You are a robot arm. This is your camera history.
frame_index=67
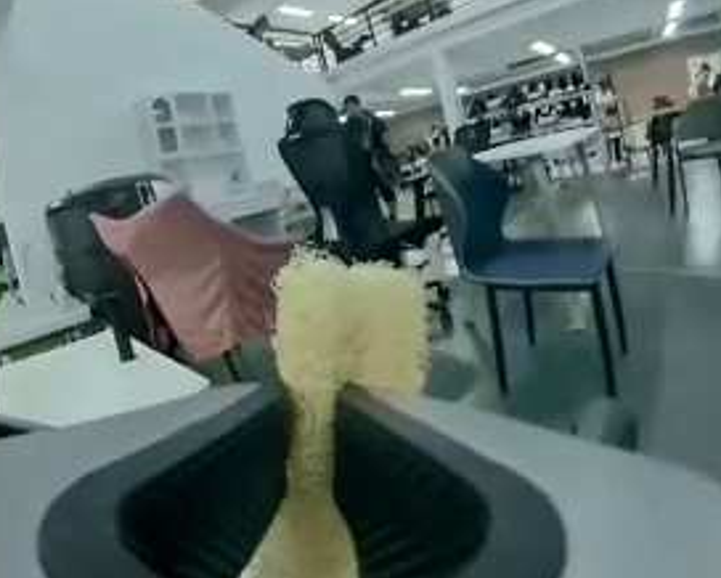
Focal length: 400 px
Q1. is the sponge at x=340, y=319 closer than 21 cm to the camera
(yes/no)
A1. Yes.

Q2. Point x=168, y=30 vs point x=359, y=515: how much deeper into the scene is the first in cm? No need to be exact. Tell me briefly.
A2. I'd say 293 cm.

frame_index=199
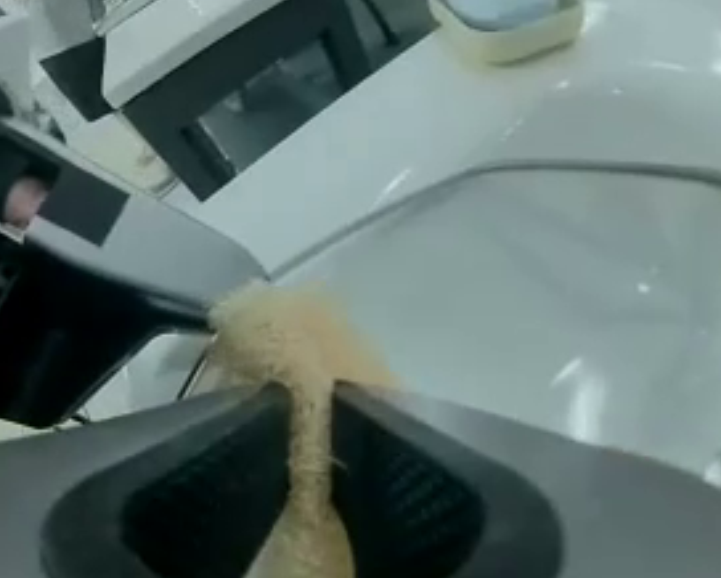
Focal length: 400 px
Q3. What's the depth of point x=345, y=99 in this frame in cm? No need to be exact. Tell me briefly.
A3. 24 cm from the camera.

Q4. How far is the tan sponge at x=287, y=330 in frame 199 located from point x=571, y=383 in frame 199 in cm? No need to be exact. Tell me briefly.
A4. Looks like 17 cm.

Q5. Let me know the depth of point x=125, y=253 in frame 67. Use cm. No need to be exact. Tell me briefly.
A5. 122 cm.

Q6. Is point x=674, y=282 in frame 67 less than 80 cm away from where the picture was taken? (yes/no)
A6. No.

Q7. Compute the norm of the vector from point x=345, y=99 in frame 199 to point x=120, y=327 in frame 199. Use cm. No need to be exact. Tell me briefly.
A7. Looks like 20 cm.

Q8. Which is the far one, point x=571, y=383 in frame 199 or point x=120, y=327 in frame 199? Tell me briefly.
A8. Point x=571, y=383 in frame 199 is the more distant one.

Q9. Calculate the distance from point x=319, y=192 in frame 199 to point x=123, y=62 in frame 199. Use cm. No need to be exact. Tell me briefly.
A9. 58 cm

